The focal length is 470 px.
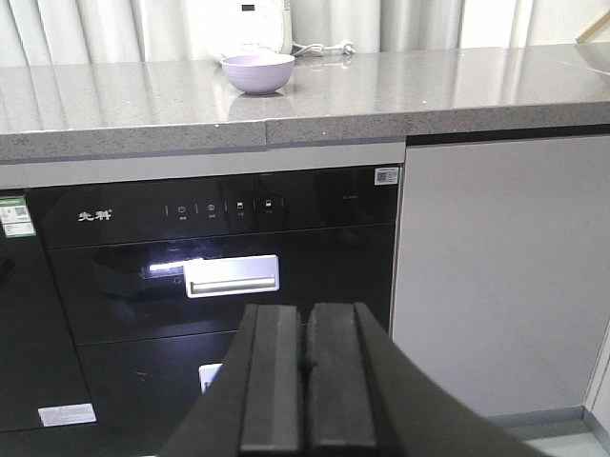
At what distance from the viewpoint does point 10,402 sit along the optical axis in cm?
89.5

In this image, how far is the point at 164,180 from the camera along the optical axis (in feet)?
2.464

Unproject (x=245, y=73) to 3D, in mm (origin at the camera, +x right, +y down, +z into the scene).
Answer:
(-104, -241, 818)

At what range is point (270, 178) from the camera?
77.1 centimetres

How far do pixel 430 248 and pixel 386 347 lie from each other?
31.49 inches

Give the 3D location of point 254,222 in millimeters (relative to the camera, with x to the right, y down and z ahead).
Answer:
(-88, 16, 802)

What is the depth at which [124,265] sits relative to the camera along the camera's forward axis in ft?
2.646

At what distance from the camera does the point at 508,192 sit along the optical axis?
0.834 metres

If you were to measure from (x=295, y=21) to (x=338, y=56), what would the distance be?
150mm

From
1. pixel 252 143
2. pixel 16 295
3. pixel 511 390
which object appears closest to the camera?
pixel 252 143

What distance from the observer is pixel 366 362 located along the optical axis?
0.088 metres

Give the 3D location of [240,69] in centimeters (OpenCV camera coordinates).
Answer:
(-11.2, -24.7, 81.5)

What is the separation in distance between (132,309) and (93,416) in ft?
0.888

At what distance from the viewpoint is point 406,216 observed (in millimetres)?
828

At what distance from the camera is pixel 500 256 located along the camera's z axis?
892 mm

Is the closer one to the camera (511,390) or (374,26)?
(511,390)

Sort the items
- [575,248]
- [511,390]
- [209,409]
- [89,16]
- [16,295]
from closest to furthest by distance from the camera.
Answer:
[209,409]
[16,295]
[575,248]
[511,390]
[89,16]

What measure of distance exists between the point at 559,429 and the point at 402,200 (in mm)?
753

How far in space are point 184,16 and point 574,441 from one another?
1.413 meters

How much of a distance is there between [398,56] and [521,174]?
1.811 feet

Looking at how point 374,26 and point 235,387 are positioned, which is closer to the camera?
point 235,387

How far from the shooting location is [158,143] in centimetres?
70.9

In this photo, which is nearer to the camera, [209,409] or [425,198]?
[209,409]
